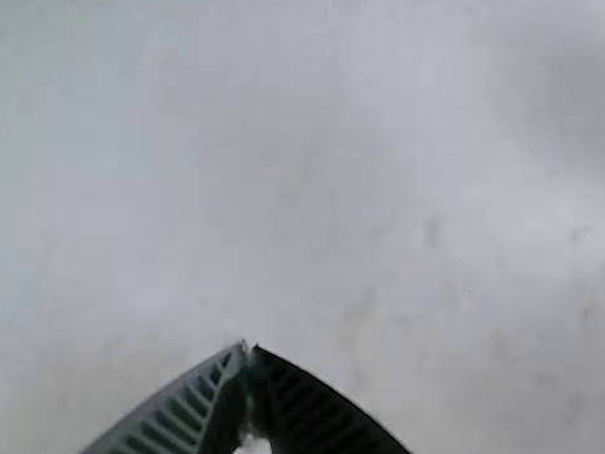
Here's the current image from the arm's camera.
Along the viewing direction, how far away is the point at (228, 82)? Answer: 31.3 centimetres
What's the length of the vector from the point at (327, 310) to the point at (376, 5)? Answer: 19.9 centimetres
Is the point at (376, 5) out past 19 centimetres from the camera? Answer: yes
Which one's further back, the point at (258, 133) or the point at (406, 1)? Answer: the point at (406, 1)
